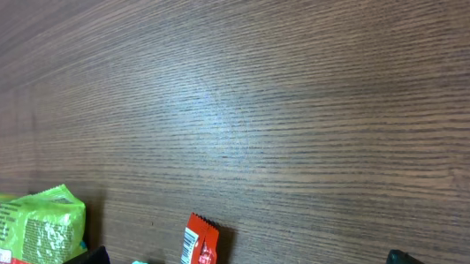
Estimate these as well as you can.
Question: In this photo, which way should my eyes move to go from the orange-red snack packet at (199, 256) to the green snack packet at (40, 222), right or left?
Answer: left

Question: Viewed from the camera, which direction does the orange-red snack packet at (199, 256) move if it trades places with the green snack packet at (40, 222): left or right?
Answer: left

